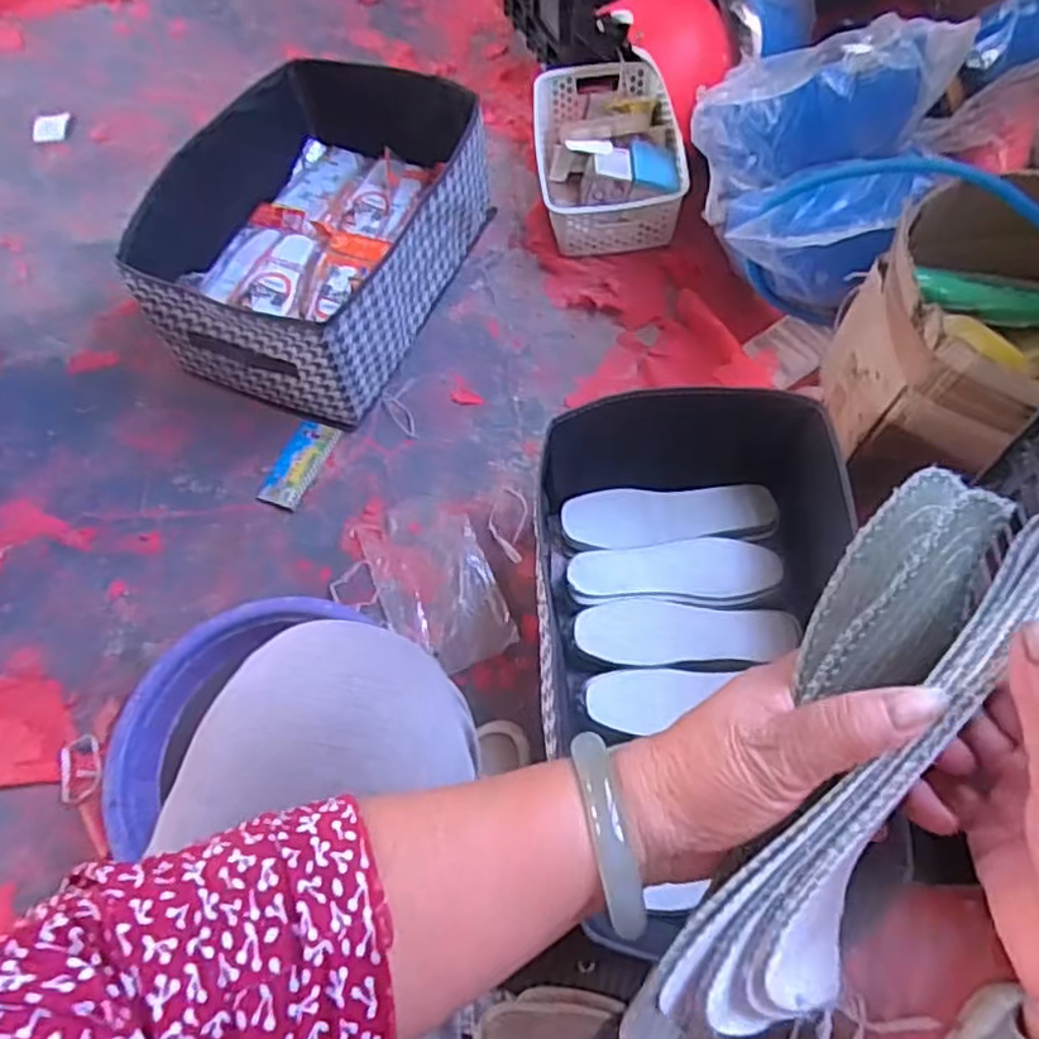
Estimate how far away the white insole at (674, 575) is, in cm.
81.7
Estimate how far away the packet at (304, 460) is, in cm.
95.9
